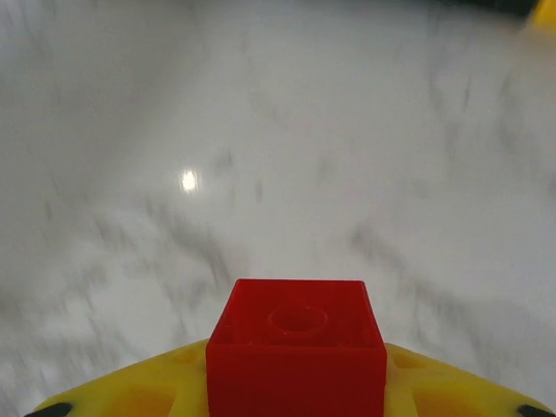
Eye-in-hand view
Next, the distance between the surface at (33, 216) and the surface at (456, 354). Tell me briefly. Answer: They're about 25.4 cm apart.
the surface at (207, 26) further than 51 cm from cam
Write 1 for yes and 0 for no. Answer: 0
Point to a small red studded plastic brick, then give the depth in cm. Answer: (296, 369), 6.8 cm
